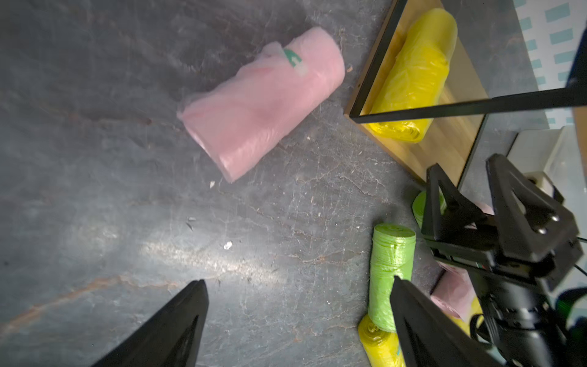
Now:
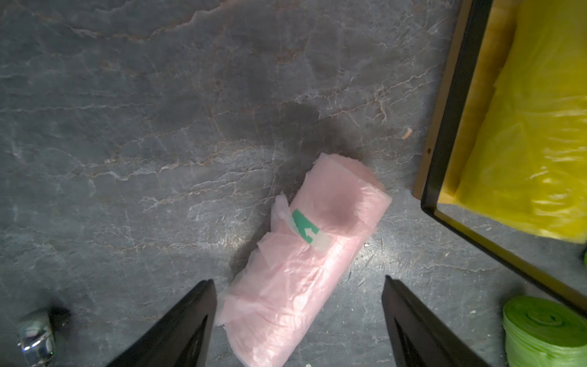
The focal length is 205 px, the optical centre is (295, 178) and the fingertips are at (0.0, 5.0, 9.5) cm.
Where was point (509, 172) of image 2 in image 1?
[398, 94]
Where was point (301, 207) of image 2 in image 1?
[291, 48]
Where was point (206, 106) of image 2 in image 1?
out of view
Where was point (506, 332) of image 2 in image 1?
[373, 244]
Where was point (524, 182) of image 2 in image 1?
[404, 98]
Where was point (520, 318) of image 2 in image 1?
[382, 228]
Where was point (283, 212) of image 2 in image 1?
[274, 48]
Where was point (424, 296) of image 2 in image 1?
[334, 201]
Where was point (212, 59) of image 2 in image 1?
out of view
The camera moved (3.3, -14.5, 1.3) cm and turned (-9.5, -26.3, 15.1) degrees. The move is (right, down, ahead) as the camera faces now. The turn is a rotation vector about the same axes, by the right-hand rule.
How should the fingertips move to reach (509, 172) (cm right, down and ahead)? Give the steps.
Same point in image 1: (398, 94)
Lens distortion: small
Corrected for the turn = (398, 94) rotated by (9.5, 26.3, -15.1) degrees = (539, -60)
Parallax in y = -60 - 172 = -232 px
Pixels from centre = -60 - 178 = -238 px
Depth = (focal length * move down - pixels from centre * move ahead) / parallax = (205 * (-14.5) - (-238) * 1.3) / (-232) = (-2972.5 - (-309.4)) / (-232) = -2663.1 / (-232) = 11.5 cm
Right of the camera = (x - centre x) * depth / focal length = (509 - 295) * 11.5 / 205 = 12.0 cm
Down from the camera = (y - centre y) * depth / focal length = (172 - 178) * 11.5 / 205 = -0.3 cm
From the fingertips = (right, down, depth) - fingertips = (12.0, -0.3, 11.5) - (0.0, 5.0, 9.5) = (12.0, -5.3, 2.0) cm
Between the fingers? no
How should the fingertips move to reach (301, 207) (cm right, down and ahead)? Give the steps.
Same point in image 1: (291, 48)
Lens distortion: small
Corrected for the turn = (291, 48) rotated by (9.5, 26.3, -15.1) degrees = (348, -24)
Parallax in y = -24 - 207 = -231 px
Pixels from centre = -24 - 178 = -202 px
Depth = (focal length * move down - pixels from centre * move ahead) / parallax = (205 * (-14.5) - (-202) * 1.3) / (-231) = (-2972.5 - (-262.6)) / (-231) = -2709.9 / (-231) = 11.7 cm
Right of the camera = (x - centre x) * depth / focal length = (301 - 295) * 11.7 / 205 = 0.3 cm
Down from the camera = (y - centre y) * depth / focal length = (207 - 178) * 11.7 / 205 = 1.7 cm
From the fingertips = (right, down, depth) - fingertips = (0.3, 1.7, 11.7) - (0.0, 5.0, 9.5) = (0.3, -3.3, 2.2) cm
Between the fingers? no
